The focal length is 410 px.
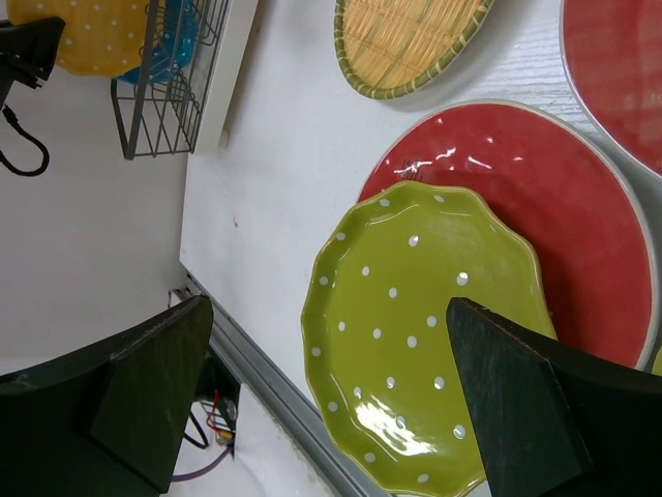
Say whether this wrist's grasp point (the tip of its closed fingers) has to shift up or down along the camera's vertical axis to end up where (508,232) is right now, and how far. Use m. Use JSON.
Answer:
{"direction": "up", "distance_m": 0.028}

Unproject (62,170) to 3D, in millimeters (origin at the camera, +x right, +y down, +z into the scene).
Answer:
(-468, -135, 713)

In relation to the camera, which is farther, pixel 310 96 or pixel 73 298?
pixel 73 298

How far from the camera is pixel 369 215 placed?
0.993ft

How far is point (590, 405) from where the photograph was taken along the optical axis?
6.6cm

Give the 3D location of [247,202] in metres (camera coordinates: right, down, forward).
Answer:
(-0.111, -0.062, 0.568)

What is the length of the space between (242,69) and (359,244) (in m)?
0.406

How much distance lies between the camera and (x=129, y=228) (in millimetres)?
800

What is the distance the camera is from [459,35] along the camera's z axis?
257 millimetres

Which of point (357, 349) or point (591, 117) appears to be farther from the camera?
point (357, 349)

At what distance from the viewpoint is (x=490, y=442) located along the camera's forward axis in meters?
0.108

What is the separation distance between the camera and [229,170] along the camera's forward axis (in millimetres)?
630

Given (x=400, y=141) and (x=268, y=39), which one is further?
(x=268, y=39)

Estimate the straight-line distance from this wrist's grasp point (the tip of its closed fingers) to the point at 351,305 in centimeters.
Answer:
16.7

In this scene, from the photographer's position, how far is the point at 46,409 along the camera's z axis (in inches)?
2.54

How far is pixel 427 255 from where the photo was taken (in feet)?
0.874

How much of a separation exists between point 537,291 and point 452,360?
6.9cm

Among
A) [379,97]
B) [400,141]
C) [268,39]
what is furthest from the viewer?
[268,39]

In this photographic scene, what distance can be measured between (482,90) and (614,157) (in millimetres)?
94

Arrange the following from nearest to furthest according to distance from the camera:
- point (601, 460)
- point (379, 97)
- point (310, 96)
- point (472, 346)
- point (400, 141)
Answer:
point (601, 460), point (472, 346), point (400, 141), point (379, 97), point (310, 96)

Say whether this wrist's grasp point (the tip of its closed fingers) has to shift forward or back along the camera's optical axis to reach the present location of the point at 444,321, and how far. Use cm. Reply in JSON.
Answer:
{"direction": "forward", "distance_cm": 10.1}

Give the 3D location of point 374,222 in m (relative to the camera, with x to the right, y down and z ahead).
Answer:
(0.035, -0.018, 0.302)

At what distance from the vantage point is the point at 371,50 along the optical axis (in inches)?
13.18

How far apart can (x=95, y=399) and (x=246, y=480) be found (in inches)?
22.21

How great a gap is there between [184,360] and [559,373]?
0.325 ft

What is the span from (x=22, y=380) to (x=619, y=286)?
21.4 centimetres

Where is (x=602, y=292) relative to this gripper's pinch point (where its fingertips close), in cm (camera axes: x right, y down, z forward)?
(12.7, 0.0, 3.8)
